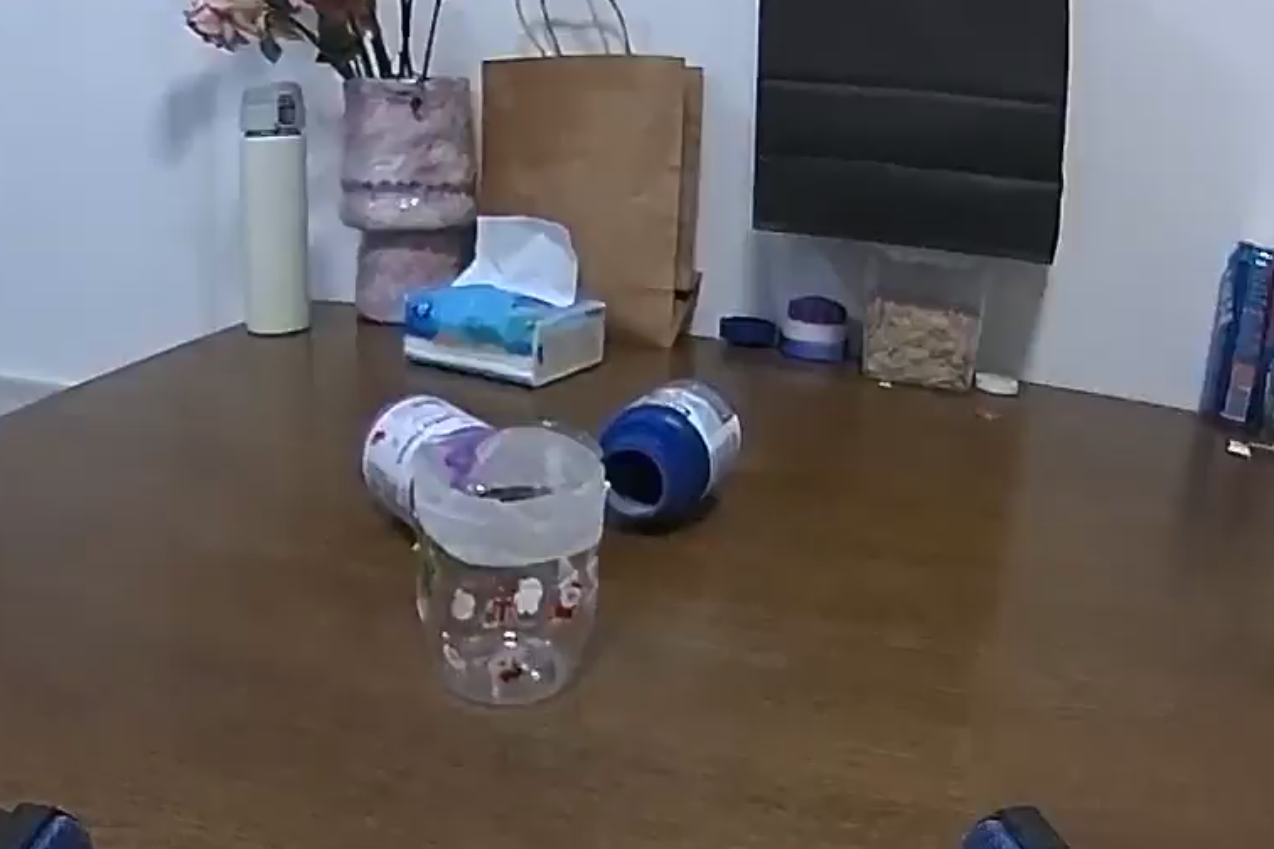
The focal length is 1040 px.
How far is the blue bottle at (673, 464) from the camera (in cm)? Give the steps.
Real size ≈ 7.3 cm
Edges: (665, 385), (680, 522)
Apparent size = √((680 - 665)² + (522 - 385)²) = 138 px
Distance = focal length × real size / apparent size = 1040 × 7.3 / 138 = 55.0 cm
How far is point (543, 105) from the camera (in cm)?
91.4
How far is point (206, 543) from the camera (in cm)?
51.5
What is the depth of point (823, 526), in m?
0.55
